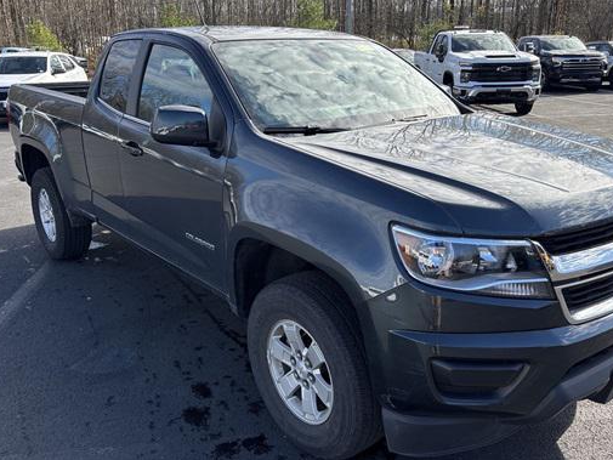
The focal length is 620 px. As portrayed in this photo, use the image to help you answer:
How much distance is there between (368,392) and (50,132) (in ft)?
12.1

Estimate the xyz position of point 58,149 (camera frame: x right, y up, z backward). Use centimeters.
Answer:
(-195, 63, -489)

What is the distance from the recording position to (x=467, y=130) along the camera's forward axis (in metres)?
3.29

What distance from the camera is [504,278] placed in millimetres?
2128

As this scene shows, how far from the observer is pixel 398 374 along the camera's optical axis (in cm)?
224

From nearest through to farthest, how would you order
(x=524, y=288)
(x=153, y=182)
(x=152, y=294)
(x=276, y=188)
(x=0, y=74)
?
(x=524, y=288) < (x=276, y=188) < (x=153, y=182) < (x=152, y=294) < (x=0, y=74)

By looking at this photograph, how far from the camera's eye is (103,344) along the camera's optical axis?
155 inches

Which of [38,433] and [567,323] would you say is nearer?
[567,323]

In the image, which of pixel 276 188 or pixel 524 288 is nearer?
pixel 524 288

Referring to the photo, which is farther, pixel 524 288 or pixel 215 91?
pixel 215 91

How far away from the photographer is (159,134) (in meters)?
3.04

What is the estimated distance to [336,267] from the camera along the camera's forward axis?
239 centimetres

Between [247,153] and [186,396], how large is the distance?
1.37m

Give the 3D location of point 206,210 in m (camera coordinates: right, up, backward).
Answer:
(-0.52, 0.10, -3.21)

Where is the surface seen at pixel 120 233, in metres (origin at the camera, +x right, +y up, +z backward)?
(-1.27, -0.02, -4.25)

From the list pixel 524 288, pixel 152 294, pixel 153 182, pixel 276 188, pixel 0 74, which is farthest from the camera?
pixel 0 74

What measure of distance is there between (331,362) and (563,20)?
41860 millimetres

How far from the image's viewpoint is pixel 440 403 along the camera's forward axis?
221 centimetres

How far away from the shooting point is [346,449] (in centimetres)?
260

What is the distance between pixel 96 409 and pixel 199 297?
1.48 m

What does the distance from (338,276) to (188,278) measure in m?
1.48

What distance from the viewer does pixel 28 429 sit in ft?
10.1

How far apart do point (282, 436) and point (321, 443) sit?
352 millimetres
